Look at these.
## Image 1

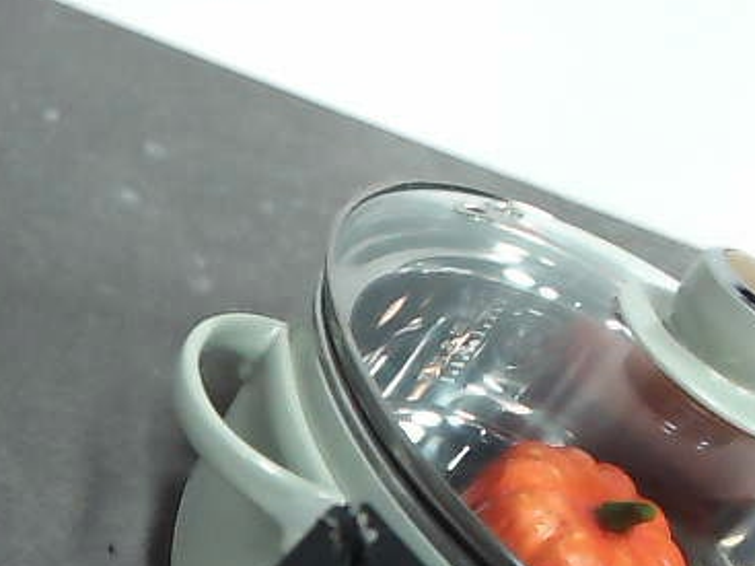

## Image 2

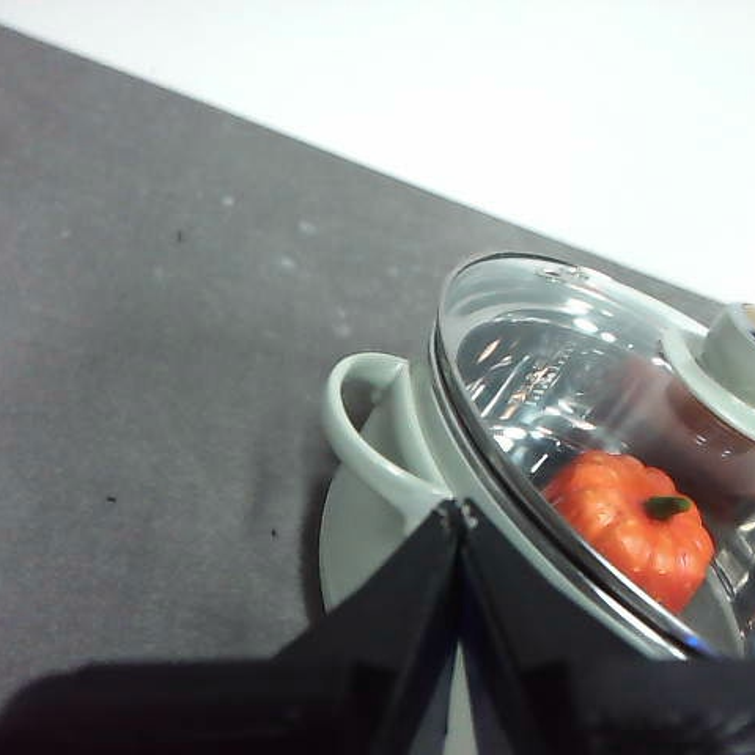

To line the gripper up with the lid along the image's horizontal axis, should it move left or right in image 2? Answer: Right.
